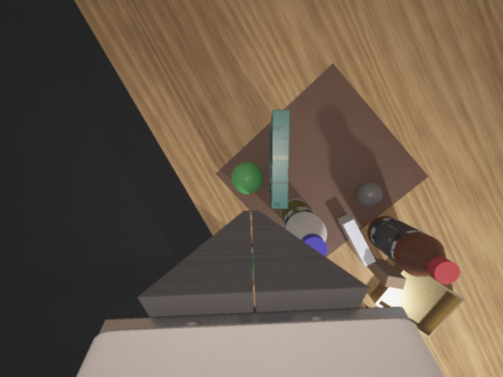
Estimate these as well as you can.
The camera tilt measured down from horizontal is 81 degrees.
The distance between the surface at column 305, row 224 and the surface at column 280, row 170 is 3 in.
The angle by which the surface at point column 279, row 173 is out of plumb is 90 degrees.
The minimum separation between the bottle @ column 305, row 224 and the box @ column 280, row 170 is 1 in.
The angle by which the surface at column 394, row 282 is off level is 0 degrees.
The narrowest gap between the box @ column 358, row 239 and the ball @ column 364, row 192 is 1 in.
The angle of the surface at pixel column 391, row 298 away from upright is 90 degrees.
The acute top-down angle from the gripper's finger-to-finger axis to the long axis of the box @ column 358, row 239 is 63 degrees.
